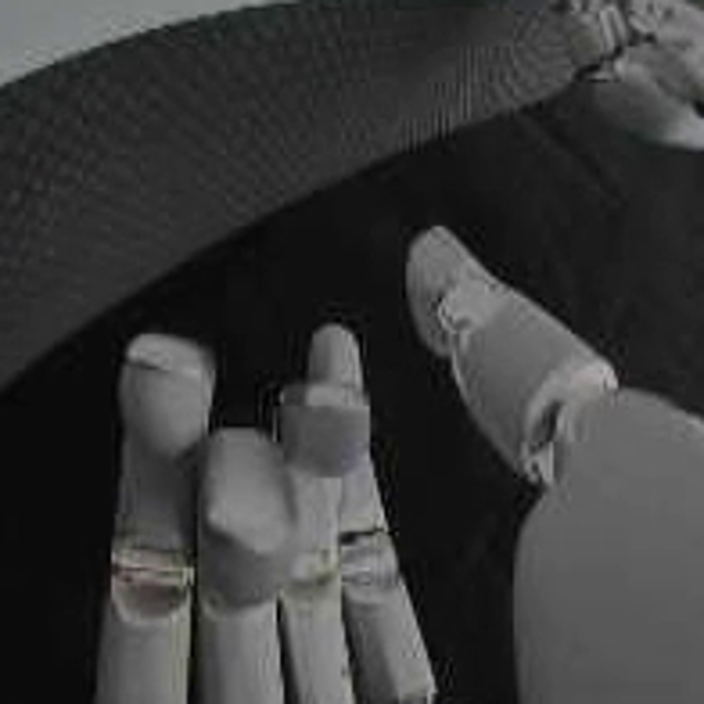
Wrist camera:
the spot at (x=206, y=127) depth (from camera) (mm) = 240
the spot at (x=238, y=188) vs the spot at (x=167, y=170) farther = spot at (x=238, y=188)
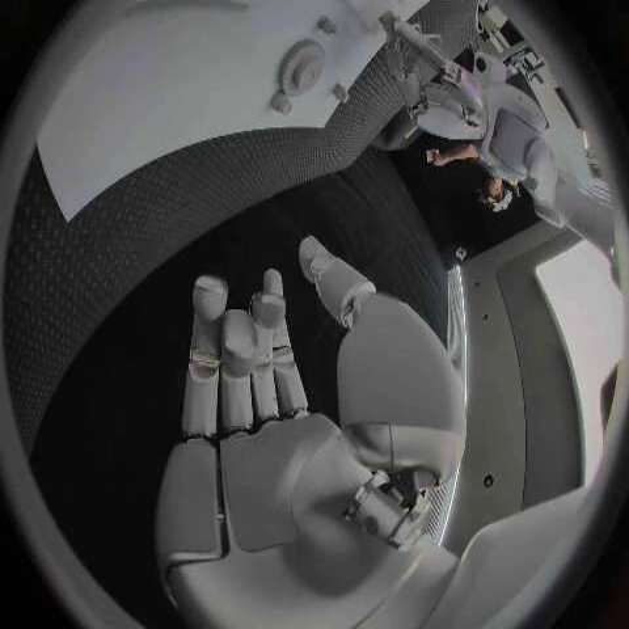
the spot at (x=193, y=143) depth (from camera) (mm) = 122
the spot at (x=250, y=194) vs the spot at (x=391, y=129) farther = spot at (x=391, y=129)
